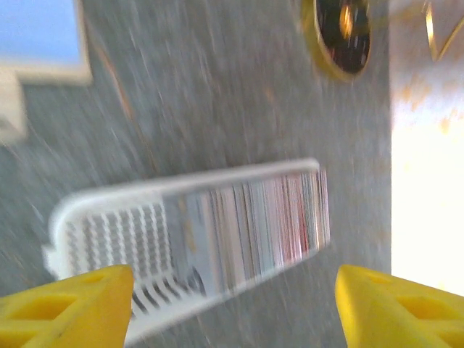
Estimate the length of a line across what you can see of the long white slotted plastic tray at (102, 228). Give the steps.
Physical size: about 25.7 cm
Edges: (54, 276), (328, 231)
Size in the image = sqrt((328 - 54)^2 + (276 - 231)^2) = 278 px
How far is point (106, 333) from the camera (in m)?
0.076
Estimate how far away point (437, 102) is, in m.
0.504
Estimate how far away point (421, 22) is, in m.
0.512
